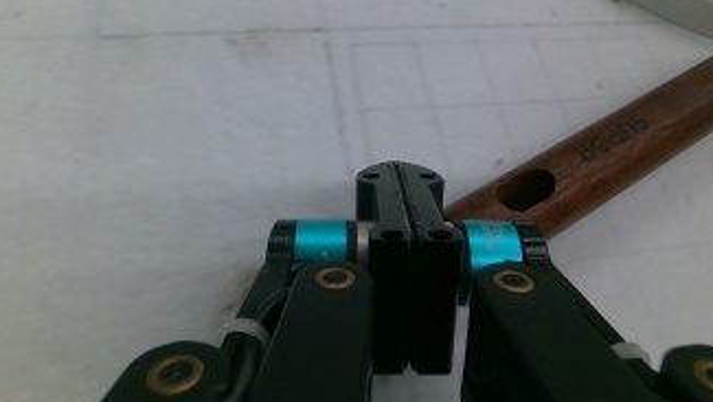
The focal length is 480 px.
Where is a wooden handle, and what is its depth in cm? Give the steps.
Location: (654, 128)
Opposite edges: (621, 109), (655, 168)
Size in pixels = √((655 - 621)² + (168 - 109)²) = 68 px
Actual size ≈ 1.7 cm
Depth = focal length · actual size / size in pixels = 480 · 1.7 / 68 = 12.0 cm
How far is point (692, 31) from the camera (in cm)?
16.2
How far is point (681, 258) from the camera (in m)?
0.119
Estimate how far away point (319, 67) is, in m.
0.135
